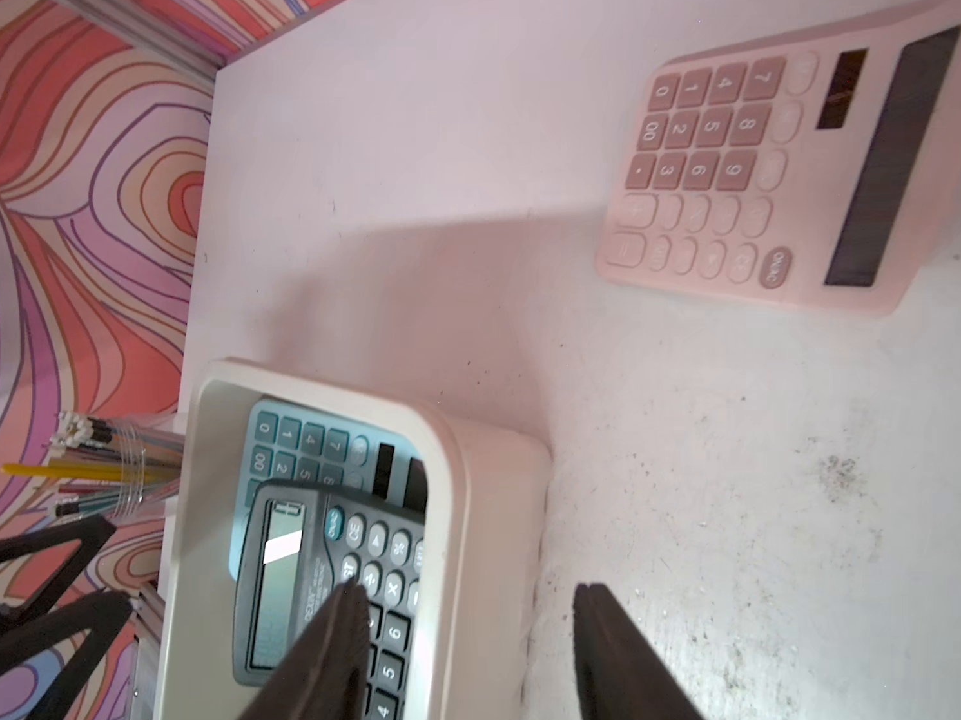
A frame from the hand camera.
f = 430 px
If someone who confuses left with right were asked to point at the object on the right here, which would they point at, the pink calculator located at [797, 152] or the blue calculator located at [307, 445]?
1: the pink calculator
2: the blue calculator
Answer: 2: the blue calculator
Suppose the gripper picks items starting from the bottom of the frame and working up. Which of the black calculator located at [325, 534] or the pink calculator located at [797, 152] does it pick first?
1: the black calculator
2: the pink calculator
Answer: 1: the black calculator
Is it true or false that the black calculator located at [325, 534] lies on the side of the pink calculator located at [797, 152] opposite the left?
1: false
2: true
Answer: 1: false
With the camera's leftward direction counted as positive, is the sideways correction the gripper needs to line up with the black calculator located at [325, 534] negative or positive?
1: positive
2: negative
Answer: 1: positive
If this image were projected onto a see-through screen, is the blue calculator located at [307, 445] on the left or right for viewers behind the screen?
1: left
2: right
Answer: 2: right
